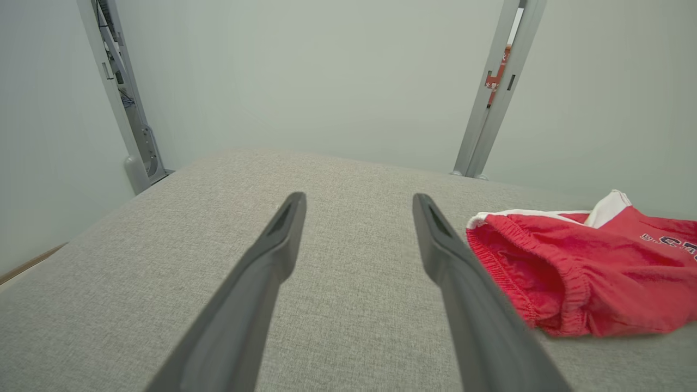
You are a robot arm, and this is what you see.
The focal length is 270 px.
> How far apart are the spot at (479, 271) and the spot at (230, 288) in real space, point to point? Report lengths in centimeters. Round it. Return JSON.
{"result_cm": 6}
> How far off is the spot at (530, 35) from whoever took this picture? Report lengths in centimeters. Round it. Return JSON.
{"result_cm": 55}
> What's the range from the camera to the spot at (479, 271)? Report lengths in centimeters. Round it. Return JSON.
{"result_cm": 7}
